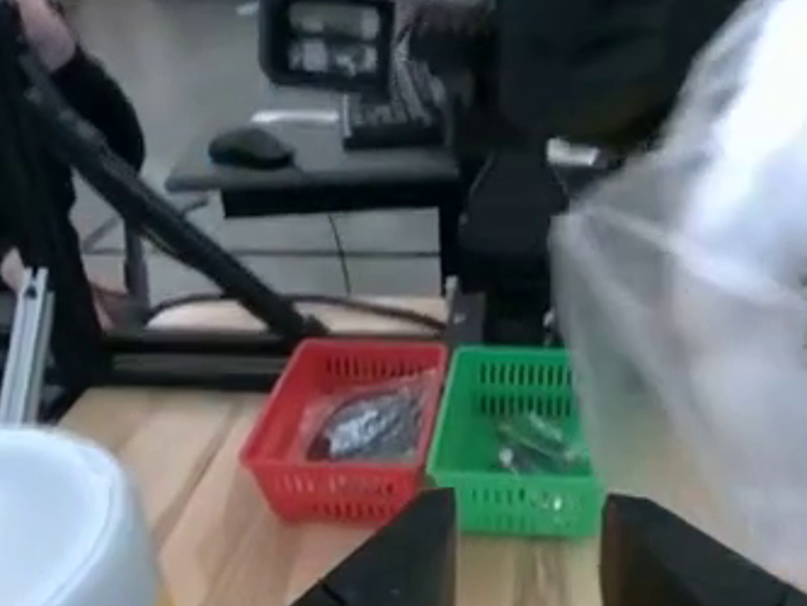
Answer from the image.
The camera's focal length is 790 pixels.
Straight-line range from the fingertips to the red tray seen at (316, 490): 39.5cm.
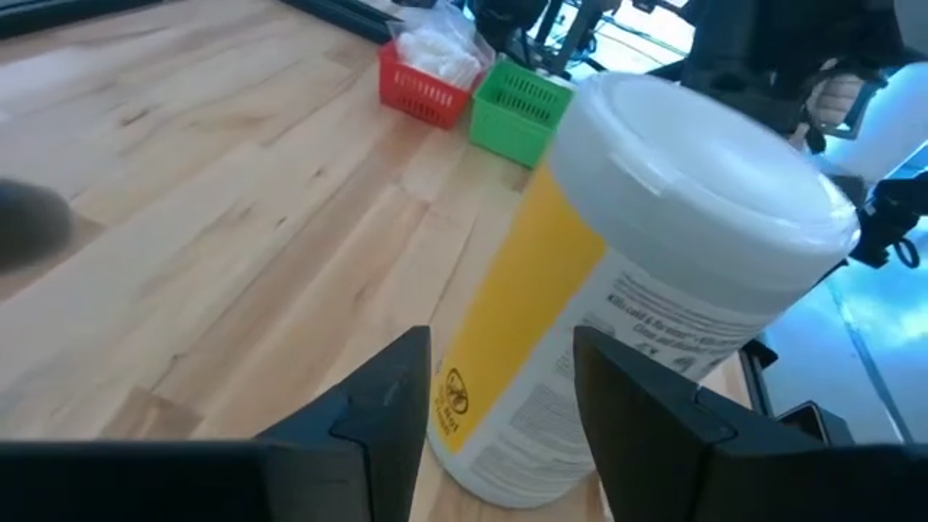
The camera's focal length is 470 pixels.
Straight-line range from the fingertips to the tall white-lidded yellow canister seen at (685, 225): 6.9cm.
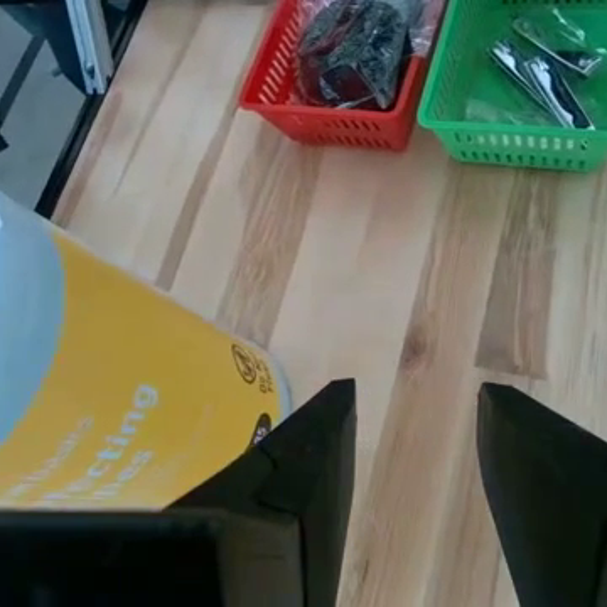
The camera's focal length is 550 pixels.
Straight-line range from the fingertips to the green tray seen at (467, 78): 31.4cm.
